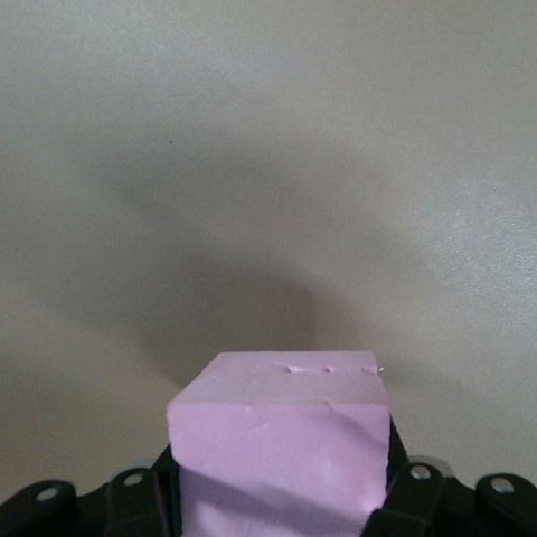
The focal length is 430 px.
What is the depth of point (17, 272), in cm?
23.9
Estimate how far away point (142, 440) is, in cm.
24.6
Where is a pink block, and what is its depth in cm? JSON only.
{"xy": [280, 433], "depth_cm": 11.8}
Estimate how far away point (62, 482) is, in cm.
10.9
